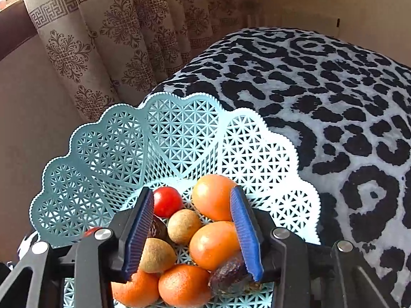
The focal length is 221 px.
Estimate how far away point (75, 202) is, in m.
0.171
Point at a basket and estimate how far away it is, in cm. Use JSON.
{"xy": [122, 156], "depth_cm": 20.2}
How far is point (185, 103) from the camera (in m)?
0.189
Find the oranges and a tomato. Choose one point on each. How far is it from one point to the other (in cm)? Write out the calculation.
Oranges: pixel (215, 244), depth ≈ 13.0 cm
Tomato: pixel (167, 202), depth ≈ 16.4 cm
Offset in the image plane ≈ 3.9 cm
Depth offset = 16.4 − 13.0 = 3.4 cm
Distance = √(offset in the image plane² + depth offset²) = √(3.9² + 3.4²) = 5.2 cm
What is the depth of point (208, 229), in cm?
14.1
